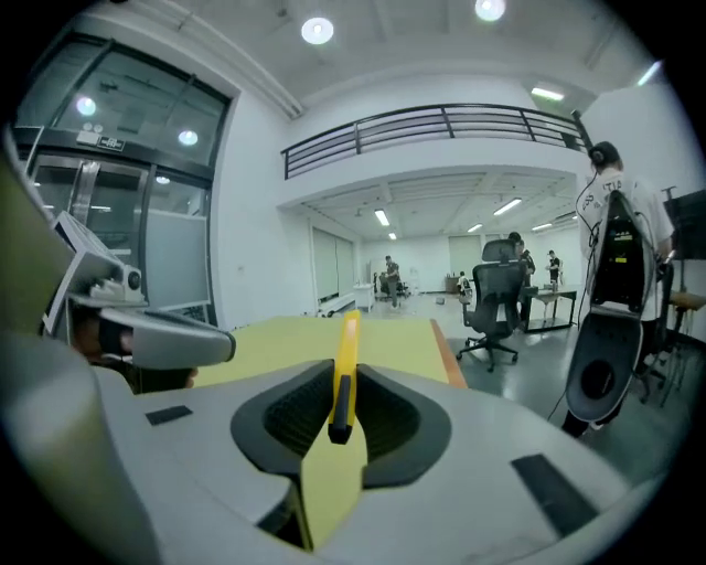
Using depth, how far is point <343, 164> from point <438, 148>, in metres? 1.30 metres
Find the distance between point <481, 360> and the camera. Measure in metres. 1.32 metres
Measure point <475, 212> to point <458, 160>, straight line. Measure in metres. 2.46 metres
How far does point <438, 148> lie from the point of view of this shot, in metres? 1.63 metres
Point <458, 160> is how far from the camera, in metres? 1.57 metres
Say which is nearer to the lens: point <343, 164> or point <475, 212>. Point <343, 164>
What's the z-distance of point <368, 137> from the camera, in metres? 2.06 metres
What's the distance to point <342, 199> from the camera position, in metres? 3.02 metres
